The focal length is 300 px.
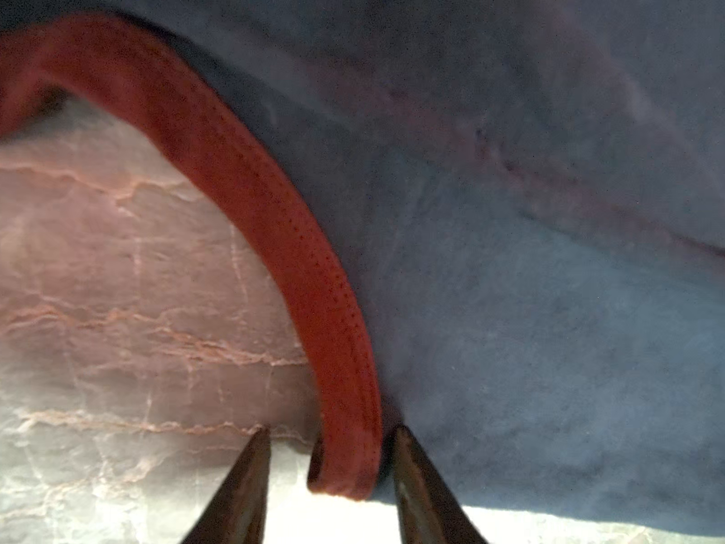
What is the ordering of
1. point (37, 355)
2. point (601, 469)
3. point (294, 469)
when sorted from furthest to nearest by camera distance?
point (601, 469)
point (294, 469)
point (37, 355)

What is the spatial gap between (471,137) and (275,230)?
0.055m

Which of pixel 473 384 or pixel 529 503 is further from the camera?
pixel 529 503

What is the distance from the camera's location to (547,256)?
0.093m

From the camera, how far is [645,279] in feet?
0.330

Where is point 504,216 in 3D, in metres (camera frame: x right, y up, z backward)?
(0.038, 0.014, -0.087)

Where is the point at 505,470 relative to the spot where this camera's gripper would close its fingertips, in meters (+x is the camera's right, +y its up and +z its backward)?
(0.060, -0.015, -0.020)

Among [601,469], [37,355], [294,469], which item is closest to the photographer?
[37,355]

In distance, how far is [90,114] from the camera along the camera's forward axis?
6.1 cm

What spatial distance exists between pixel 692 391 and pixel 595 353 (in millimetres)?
47

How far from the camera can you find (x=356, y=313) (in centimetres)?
8.6

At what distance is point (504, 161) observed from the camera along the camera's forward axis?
0.084 m

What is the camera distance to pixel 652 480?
130 mm

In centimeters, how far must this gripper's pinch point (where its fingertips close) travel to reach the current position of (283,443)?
1.6

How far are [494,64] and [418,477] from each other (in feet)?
0.310

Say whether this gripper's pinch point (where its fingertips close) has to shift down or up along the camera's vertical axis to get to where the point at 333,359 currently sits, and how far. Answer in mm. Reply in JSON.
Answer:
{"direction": "up", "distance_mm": 27}

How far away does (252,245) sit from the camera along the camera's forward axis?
0.252ft

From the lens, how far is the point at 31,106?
56 millimetres

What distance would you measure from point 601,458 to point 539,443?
0.028 m

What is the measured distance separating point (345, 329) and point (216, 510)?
0.047 meters

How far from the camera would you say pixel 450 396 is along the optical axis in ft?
0.333

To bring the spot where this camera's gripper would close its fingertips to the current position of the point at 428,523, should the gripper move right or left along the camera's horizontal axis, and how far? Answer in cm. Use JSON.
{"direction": "right", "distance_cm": 2.4}

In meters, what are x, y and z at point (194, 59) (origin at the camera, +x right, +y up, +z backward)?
(-0.037, 0.044, -0.064)

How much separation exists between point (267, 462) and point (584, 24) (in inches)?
5.32

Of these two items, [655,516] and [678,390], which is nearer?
[678,390]

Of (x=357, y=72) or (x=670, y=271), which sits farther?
(x=670, y=271)

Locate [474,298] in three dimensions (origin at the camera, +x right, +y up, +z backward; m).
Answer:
(0.032, -0.007, -0.093)
